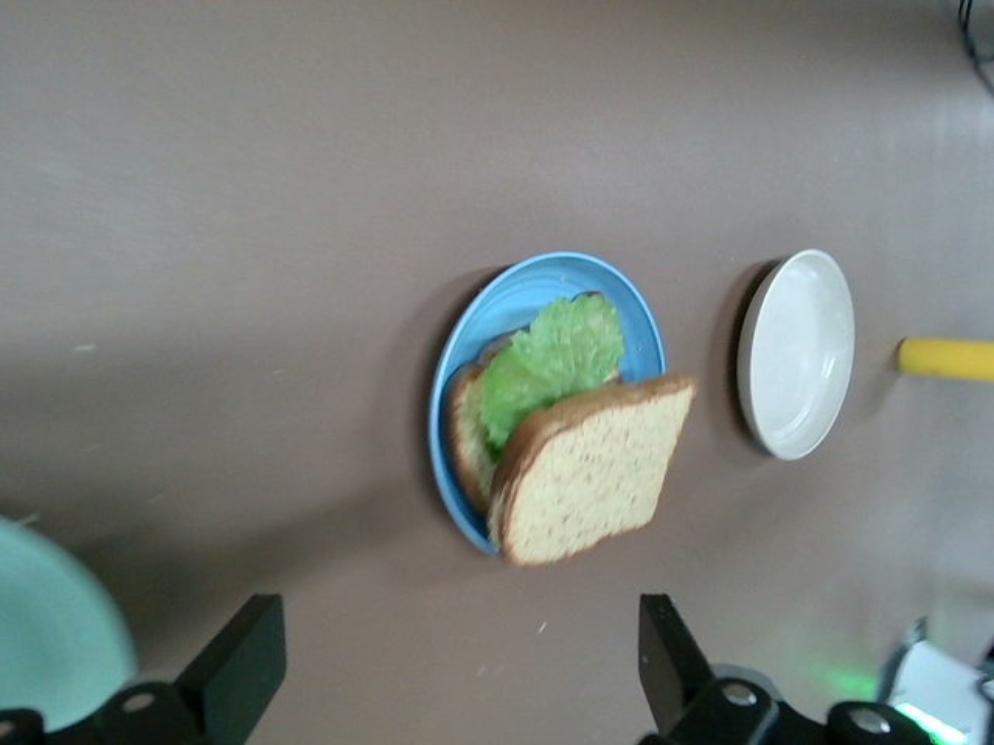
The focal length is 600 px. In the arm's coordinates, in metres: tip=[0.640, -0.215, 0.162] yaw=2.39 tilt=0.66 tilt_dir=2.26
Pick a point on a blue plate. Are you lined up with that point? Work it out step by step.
Blue plate: pixel (622, 287)
Going straight down, the gripper lands at: (270, 462)
Offset right in the image ≈ 0.234 m
Offset up in the image ≈ 0.081 m
Image right, in the arm's axes = (cos(yaw), sin(yaw)) = (cos(2.39), sin(2.39)) = (-0.731, 0.683)
Image up, in the arm's axes = (-sin(yaw), cos(yaw)) = (-0.683, -0.731)
Move = offset right × image right + offset up × image up = 0.234 × (-0.731, 0.683) + 0.081 × (-0.683, -0.731) = (-0.226, 0.101) m
Target = tip + move = (0.640, -0.215) + (-0.226, 0.101) = (0.414, -0.114) m
Distance to move = √((-0.226)² + 0.101²) = 0.248 m
Lined up (within 0.02 m)? 0.248 ≥ 0.02, so no
